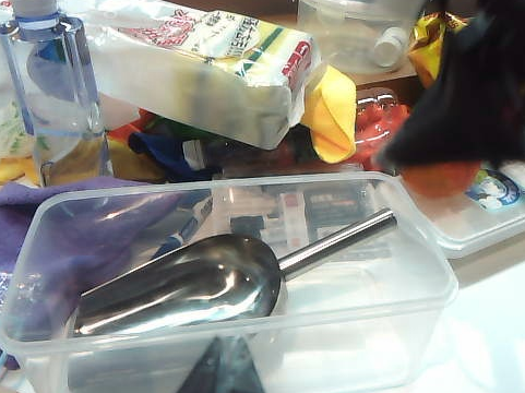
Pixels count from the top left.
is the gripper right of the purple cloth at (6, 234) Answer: yep
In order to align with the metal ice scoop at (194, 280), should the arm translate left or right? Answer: left
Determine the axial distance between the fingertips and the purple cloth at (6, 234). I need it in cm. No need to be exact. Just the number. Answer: 26
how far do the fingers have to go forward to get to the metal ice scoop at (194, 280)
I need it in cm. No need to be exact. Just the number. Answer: 24
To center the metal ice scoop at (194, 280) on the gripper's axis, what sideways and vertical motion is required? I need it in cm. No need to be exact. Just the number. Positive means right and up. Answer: [-6, -20]
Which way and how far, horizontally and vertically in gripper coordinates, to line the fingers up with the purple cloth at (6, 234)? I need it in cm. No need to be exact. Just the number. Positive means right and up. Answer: [-22, -17]
